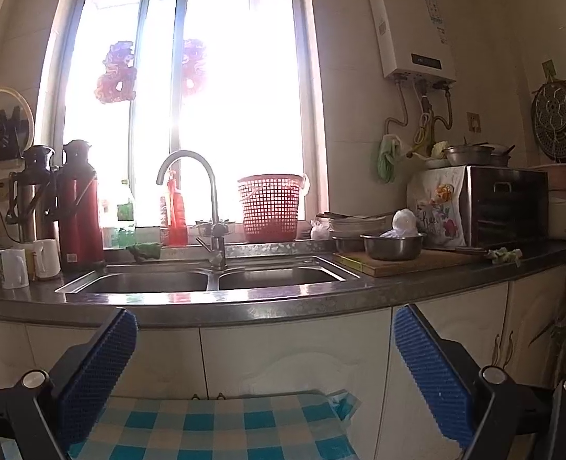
The small oven at (502, 205) has a depth from the camera of 889mm.
The point at (211, 122) is at a depth of 1205mm.
The camera is separated from the curved tap at (214, 197) by 957mm.
In the real scene, the point at (218, 178) and the red basket at (270, 208) are separated by 288mm, point to point.
Along the camera's viewing axis, the point at (170, 182) is 1134mm out.
Seen from the camera, of the crumpled green scrap at (505, 256) and the white cabinet doors at (293, 360) the further one is the crumpled green scrap.
The wooden board at (413, 263) is at a depth of 758mm.
